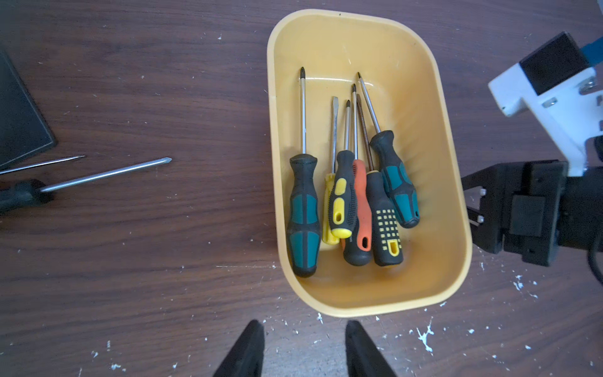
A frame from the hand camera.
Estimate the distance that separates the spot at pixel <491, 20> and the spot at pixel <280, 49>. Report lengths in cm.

39.7cm.

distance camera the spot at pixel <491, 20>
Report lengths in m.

0.351m.

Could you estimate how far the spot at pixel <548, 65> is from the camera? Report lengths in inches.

5.9in.

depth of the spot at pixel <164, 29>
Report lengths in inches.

9.2in.

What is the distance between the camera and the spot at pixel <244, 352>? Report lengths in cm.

7.2cm.

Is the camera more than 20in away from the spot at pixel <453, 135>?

No.

